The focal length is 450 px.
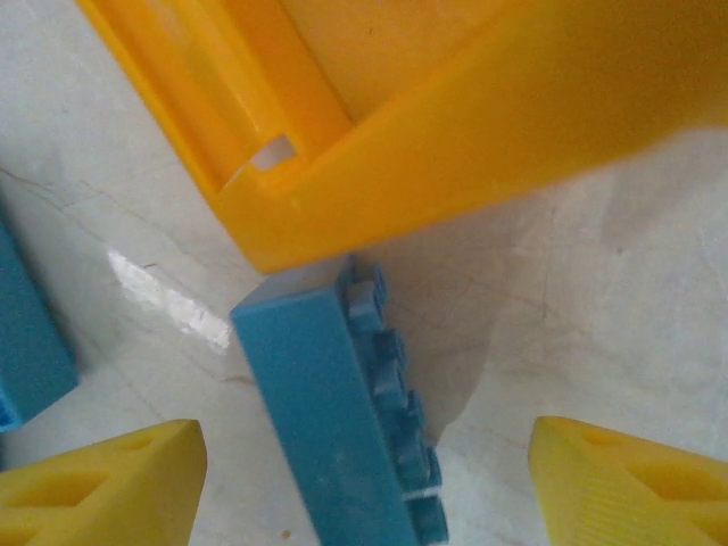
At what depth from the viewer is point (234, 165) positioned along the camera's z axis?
0.209ft

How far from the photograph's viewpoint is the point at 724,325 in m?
0.099

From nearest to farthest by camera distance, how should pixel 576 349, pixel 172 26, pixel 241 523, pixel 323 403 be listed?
pixel 172 26 → pixel 323 403 → pixel 576 349 → pixel 241 523

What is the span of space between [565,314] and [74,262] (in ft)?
0.392

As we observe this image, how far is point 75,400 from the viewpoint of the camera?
121 mm

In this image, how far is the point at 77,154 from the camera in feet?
0.340

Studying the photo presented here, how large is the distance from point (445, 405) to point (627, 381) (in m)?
0.043

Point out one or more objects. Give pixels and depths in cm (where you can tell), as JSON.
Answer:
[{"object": "blue brick", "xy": [317, 388], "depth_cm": 7.9}, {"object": "table", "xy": [570, 307], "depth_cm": 10.1}, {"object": "orange bin", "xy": [456, 125]}]

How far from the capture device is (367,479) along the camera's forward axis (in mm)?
84

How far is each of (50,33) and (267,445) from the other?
0.110m

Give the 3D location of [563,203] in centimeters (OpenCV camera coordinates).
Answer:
(4.4, -1.5, 9.6)

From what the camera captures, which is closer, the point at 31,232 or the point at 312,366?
the point at 312,366

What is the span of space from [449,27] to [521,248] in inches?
1.90

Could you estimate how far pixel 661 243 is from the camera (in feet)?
0.315

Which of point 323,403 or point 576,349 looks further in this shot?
point 576,349

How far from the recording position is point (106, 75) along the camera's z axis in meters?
0.098

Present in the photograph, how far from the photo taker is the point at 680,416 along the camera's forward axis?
0.346 ft

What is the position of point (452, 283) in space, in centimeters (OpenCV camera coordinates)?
(2.1, 0.2, 10.3)
